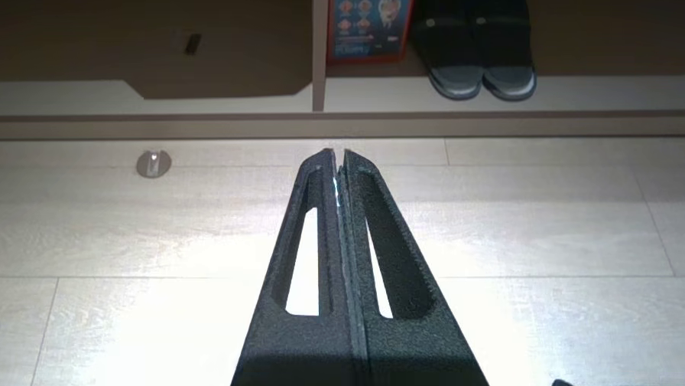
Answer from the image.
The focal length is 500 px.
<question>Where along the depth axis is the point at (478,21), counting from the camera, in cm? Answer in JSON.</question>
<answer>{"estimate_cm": 87.0}</answer>
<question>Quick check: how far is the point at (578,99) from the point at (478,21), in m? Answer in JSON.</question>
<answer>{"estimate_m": 0.208}</answer>
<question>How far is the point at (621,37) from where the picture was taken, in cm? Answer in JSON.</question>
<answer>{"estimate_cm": 91.9}</answer>
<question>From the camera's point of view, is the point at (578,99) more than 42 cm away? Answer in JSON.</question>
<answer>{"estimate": true}</answer>
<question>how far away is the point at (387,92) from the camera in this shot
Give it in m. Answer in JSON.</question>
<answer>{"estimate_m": 0.829}</answer>
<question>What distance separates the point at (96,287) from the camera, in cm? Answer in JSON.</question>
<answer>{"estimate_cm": 71.2}</answer>
